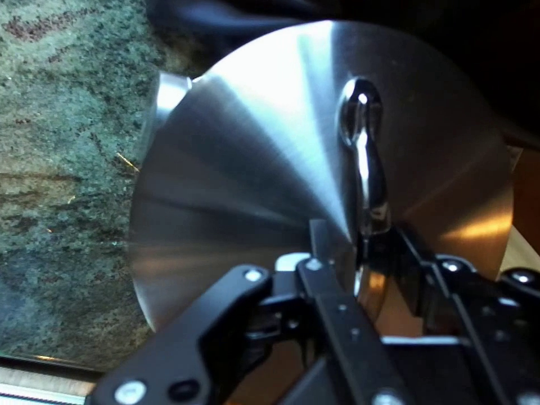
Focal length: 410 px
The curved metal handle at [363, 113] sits 16.0 cm from the camera.
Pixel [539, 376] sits 7.2 cm from the camera.
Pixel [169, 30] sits 45.5 cm from the camera.
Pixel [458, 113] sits 18.0 cm from the camera.
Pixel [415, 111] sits 17.3 cm from the camera.
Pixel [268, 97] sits 16.0 cm from the camera.
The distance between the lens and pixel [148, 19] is 44.9 cm.
